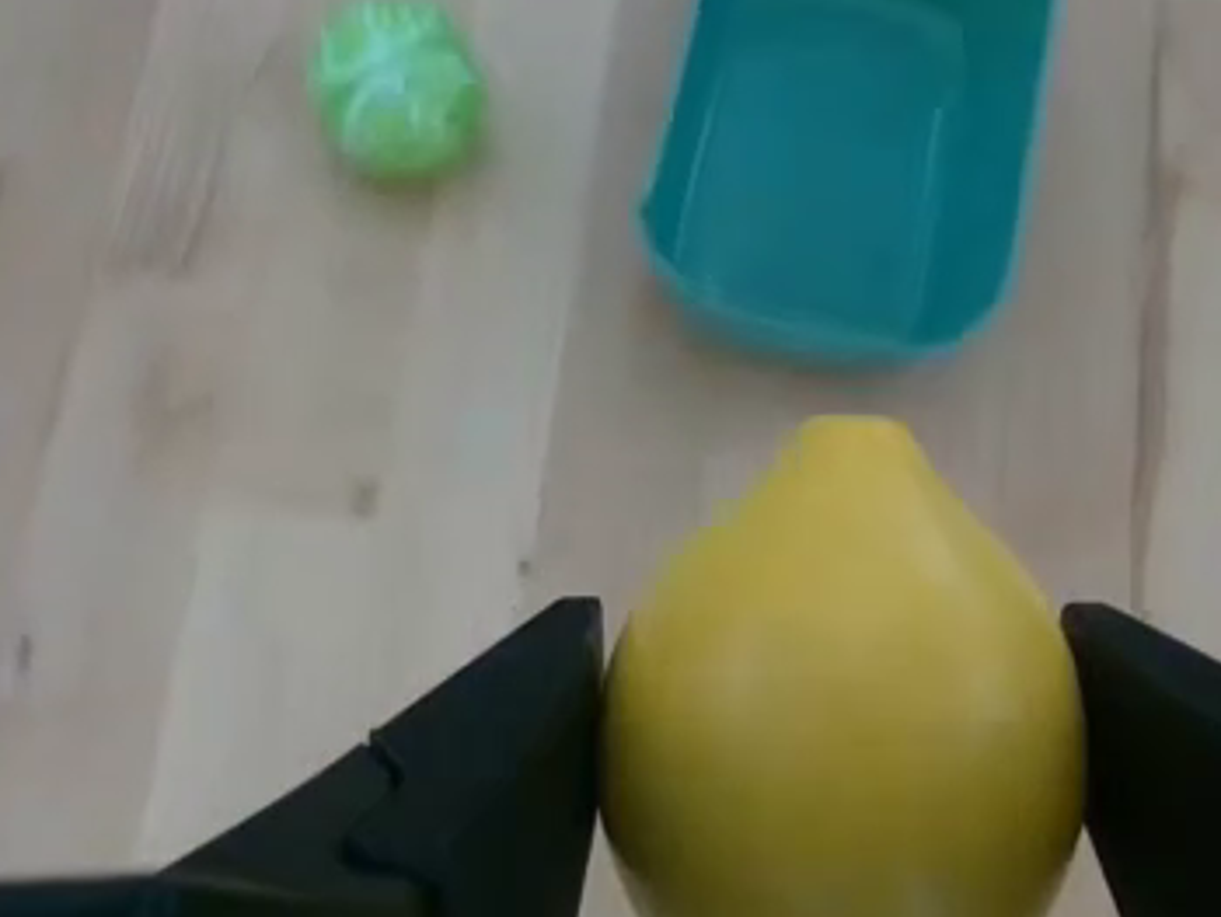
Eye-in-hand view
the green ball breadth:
48 mm
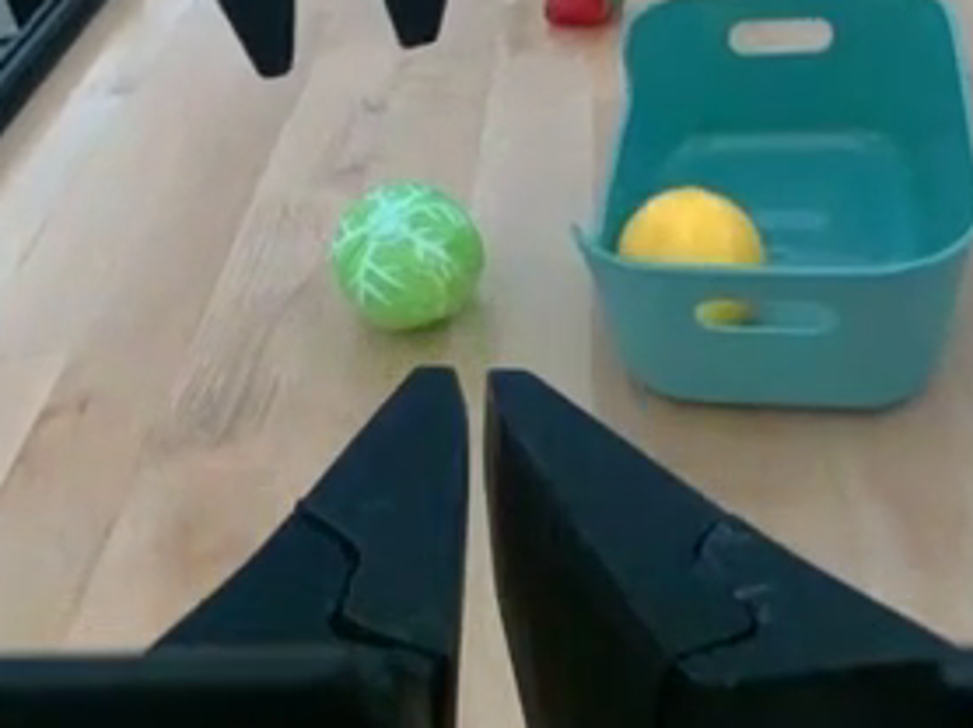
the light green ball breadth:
48 mm
